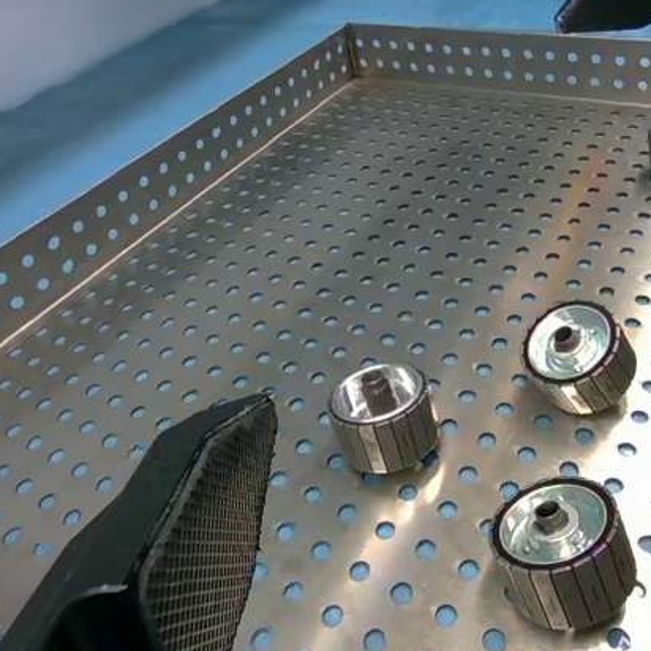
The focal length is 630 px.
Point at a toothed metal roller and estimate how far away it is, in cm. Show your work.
Pixel: (580, 359)
Edge pixels: (544, 313), (612, 404)
Size in the image = sqrt((612 - 544)^2 + (404 - 313)^2) = 114 px
Actual size ≈ 4.0 cm
Distance = focal length * actual size / size in the image = 630 * 4.0 / 114 = 22.1 cm
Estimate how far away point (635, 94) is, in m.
0.379
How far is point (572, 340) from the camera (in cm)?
21.1
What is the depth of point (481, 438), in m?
0.219
